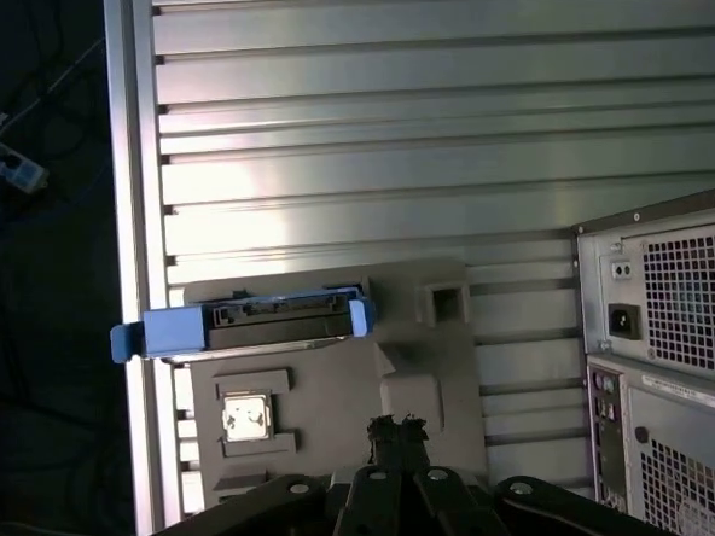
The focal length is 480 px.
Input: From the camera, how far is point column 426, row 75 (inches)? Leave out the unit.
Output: 14.9
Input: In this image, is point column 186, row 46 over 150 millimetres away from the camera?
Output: Yes
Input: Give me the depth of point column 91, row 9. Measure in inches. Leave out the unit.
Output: 46.5
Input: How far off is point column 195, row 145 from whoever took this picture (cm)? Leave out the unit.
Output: 37.3
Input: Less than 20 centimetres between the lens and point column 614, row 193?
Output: No
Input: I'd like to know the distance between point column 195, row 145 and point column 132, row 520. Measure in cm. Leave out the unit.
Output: 113.7
